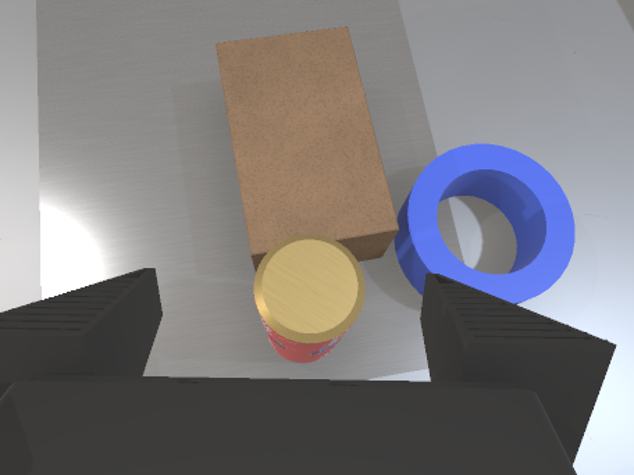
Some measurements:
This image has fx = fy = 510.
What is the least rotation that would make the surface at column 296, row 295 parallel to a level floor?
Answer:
Approximately 0 degrees.
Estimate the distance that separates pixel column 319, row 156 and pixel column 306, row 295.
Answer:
Approximately 12 cm.
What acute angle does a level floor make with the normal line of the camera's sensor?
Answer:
Approximately 72 degrees.
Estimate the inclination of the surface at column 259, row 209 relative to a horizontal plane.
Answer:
Approximately 0 degrees.
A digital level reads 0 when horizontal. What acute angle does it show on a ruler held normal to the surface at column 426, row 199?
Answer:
Approximately 90 degrees.
